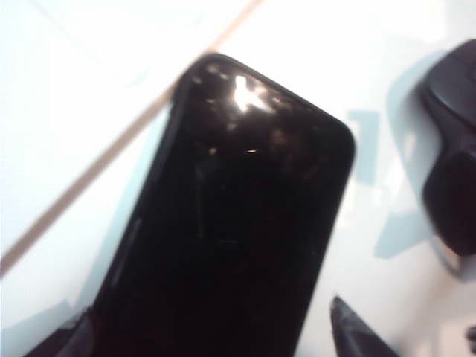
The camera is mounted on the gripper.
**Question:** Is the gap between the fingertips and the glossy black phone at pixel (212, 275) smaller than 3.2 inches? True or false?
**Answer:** true

